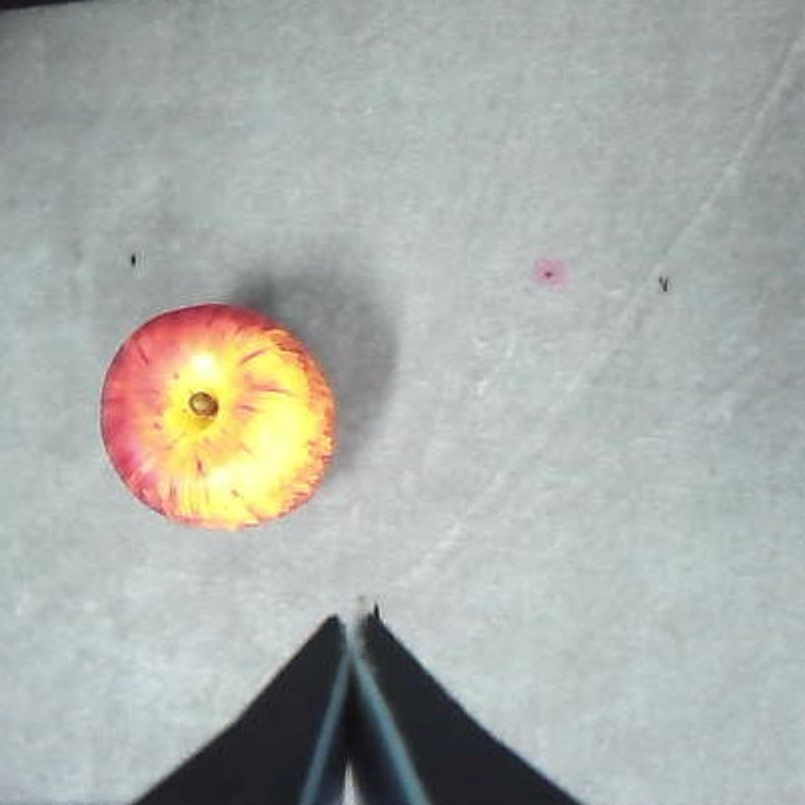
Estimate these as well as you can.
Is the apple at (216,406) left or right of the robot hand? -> left
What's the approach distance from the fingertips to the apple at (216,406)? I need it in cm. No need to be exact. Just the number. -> 16
